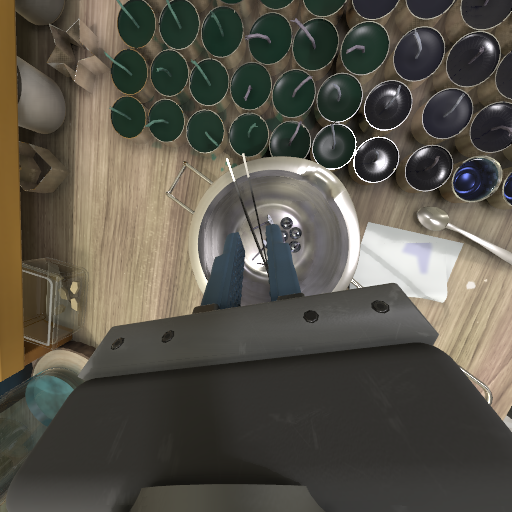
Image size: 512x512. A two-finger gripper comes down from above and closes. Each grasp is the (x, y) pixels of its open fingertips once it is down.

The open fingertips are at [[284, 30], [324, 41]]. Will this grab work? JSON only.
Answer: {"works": false, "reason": "slips"}

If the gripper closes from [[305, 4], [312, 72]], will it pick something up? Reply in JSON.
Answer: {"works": false, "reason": "slips"}

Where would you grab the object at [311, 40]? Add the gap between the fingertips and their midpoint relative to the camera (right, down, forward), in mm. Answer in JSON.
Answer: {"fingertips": [[293, 51], [315, 20]], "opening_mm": 26, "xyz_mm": [40, -184, 160]}

